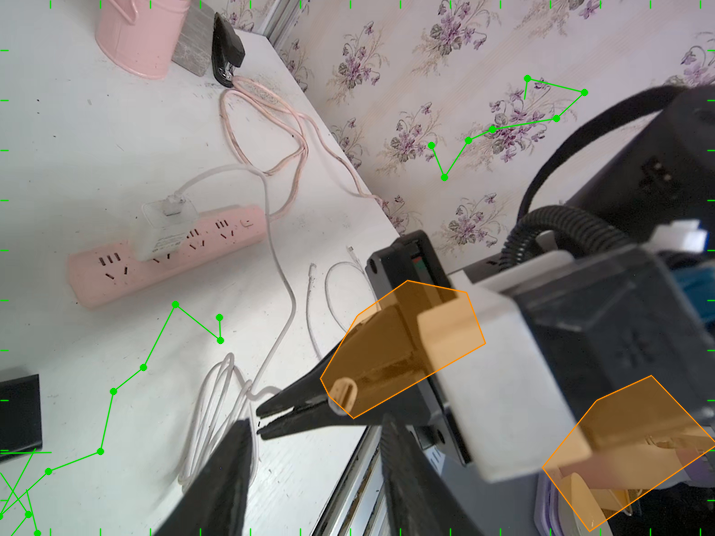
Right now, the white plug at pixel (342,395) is 42 mm from the gripper tips.
